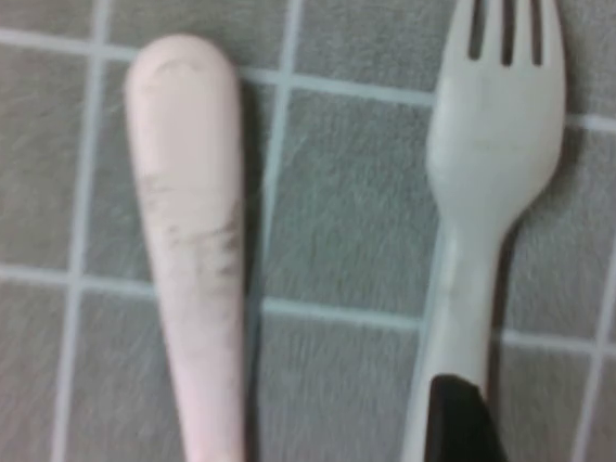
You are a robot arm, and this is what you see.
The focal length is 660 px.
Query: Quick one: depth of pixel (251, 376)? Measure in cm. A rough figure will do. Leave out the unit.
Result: 17
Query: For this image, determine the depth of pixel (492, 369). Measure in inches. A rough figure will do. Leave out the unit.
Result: 7
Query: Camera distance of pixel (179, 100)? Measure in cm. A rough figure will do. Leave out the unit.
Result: 15
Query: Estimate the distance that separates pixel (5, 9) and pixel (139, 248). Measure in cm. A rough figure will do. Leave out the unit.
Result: 6
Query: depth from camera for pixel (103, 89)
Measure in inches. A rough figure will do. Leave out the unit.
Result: 6
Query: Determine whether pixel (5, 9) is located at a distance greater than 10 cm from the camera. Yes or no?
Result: yes
